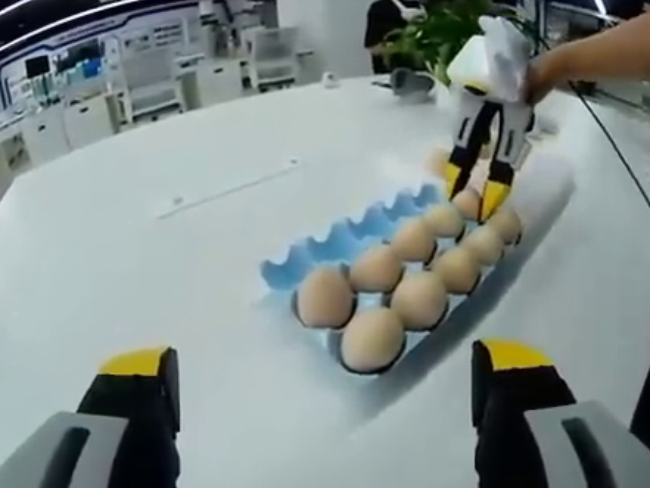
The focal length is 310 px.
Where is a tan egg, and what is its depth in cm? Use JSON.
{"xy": [376, 272], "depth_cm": 23.5}
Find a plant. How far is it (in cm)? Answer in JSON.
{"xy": [435, 36], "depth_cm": 64.0}
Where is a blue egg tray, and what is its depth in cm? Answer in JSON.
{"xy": [350, 235], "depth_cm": 30.5}
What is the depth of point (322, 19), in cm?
264.4
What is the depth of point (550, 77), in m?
0.24
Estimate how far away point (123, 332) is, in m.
0.24
